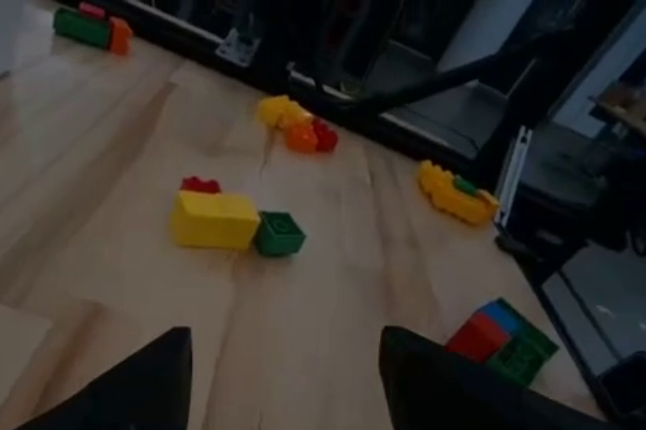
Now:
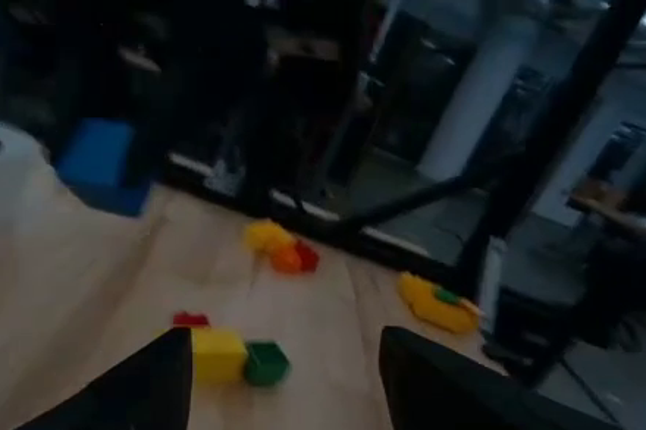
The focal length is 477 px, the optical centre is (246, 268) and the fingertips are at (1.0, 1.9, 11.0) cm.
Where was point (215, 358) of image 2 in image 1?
[226, 224]
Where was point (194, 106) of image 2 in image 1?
out of view
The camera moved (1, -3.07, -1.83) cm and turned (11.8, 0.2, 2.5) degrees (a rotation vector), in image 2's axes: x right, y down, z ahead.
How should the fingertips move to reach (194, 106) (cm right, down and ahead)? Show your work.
Match in image 1: out of view, so can't triangulate
Depth by eye ≈ 20.7 cm
Right of the camera = (x − centre x) × depth ÷ focal length = (194 − 246) × 20.7 ÷ 477 = -2.3 cm
Down from the camera = (y − centre y) × depth ÷ focal length = (106 − 268) × 20.7 ÷ 477 = -7.0 cm
Offset = (right, down, depth) − fingertips = (-2.3, -7.0, 20.7) − (1.0, 1.9, 11.0) = (-3.3, -8.9, 9.7) cm
Would closing now pinch that exact spot? no
